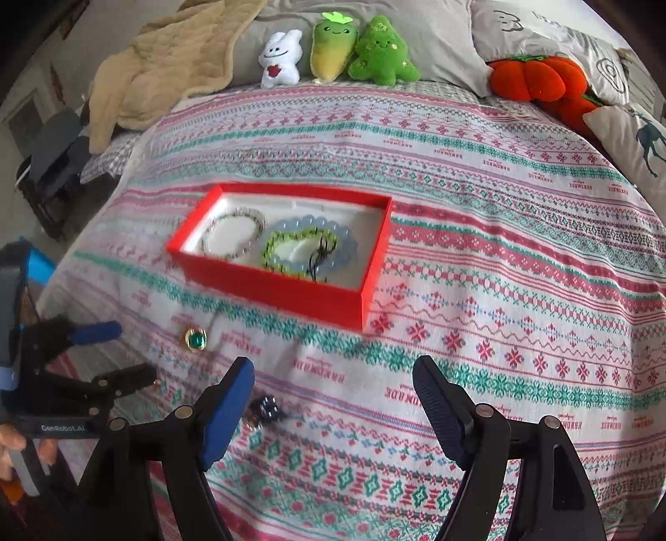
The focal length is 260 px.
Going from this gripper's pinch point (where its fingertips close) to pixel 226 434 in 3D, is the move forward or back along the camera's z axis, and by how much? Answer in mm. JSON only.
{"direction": "back", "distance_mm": 54}

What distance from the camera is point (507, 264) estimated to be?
0.196 metres

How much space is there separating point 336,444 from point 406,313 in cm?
10.8

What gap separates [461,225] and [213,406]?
0.240 meters

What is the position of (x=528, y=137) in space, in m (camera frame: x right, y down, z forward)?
(0.298, -0.238, 0.253)

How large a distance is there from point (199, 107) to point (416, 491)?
735 mm

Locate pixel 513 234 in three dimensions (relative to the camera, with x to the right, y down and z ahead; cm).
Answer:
(18.2, -6.0, 21.0)

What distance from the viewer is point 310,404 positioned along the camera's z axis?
165mm

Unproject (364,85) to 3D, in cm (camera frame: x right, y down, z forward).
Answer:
(6.9, -47.0, 44.1)

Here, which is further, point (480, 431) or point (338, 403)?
point (338, 403)

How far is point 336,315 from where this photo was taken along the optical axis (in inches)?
7.08

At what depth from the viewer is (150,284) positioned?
223 millimetres

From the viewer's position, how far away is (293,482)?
0.133 meters

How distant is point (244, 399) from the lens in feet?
0.309

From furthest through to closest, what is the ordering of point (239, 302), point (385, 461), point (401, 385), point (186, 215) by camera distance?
1. point (186, 215)
2. point (239, 302)
3. point (401, 385)
4. point (385, 461)

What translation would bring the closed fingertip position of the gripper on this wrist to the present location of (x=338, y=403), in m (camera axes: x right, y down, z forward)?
(0.001, 0.039, 0.035)

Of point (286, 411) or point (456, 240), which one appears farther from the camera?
point (456, 240)

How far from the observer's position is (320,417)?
160 millimetres

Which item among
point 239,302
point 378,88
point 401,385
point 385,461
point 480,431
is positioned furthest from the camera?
point 378,88

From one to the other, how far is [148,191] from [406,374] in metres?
0.473

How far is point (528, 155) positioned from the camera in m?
0.254

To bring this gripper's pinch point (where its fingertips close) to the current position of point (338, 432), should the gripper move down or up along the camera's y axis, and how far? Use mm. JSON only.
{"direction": "down", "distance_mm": 57}

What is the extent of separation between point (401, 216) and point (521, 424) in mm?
213

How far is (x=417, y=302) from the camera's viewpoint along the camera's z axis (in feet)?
0.636

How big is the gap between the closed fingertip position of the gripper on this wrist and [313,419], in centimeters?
6.0

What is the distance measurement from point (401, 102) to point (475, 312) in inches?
13.80
